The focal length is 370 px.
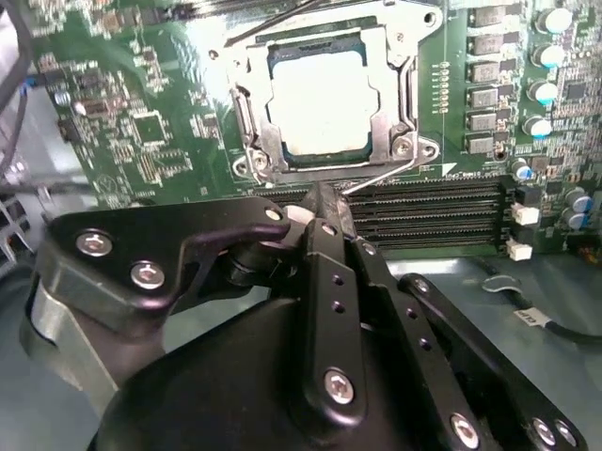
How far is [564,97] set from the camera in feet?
0.517

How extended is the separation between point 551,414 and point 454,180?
12.2 centimetres

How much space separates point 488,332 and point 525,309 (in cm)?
2.1

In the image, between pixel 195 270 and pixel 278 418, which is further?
pixel 195 270

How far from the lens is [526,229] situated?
0.172m

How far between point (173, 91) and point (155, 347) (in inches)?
5.91

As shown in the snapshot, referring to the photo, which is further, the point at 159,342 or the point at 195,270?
the point at 195,270

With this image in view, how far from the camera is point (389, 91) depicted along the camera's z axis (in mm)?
163

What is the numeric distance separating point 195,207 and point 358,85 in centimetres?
10.2

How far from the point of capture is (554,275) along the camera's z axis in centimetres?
18.5

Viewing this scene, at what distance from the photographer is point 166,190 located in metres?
0.214

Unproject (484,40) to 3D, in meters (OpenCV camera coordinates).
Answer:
(0.074, -0.073, 0.146)

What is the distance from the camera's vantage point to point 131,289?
64 millimetres

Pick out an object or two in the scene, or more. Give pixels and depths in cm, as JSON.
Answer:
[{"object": "metal-framed socket", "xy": [246, 116], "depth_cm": 17.8}, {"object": "thin silvery-white square cpu", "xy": [322, 107], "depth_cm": 16.9}]

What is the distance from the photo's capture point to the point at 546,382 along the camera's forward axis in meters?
0.143

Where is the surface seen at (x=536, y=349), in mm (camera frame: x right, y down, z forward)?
(100, 53, 155)

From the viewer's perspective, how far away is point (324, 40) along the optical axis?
0.157 meters

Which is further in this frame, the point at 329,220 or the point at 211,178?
the point at 211,178
